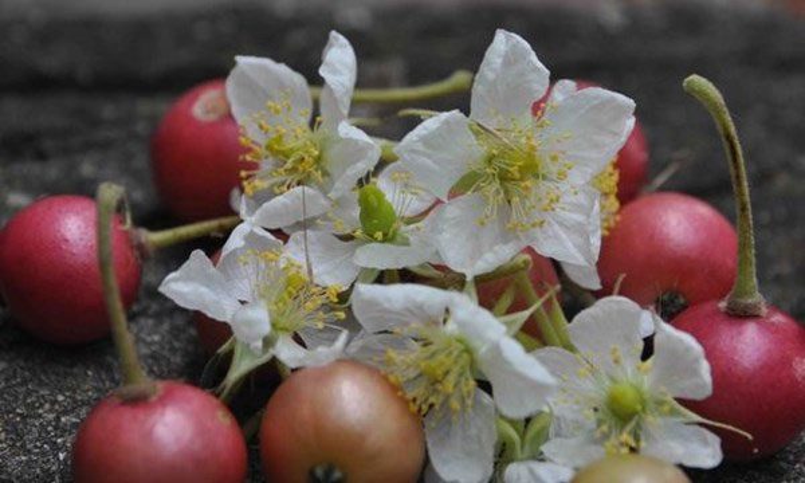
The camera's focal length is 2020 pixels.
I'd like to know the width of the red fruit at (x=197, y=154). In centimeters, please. I'd put it at 1.3 centimeters.
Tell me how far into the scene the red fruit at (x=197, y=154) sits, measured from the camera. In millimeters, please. Looks like 187 millimeters.
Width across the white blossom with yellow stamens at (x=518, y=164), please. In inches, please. I'd estimate 0.7 inches.
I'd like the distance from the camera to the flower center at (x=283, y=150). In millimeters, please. Around 170 millimeters.
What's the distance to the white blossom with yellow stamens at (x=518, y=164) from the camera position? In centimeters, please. Depth: 16.0 centimeters.
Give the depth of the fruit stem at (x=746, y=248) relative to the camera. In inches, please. I'd say 6.3 inches.
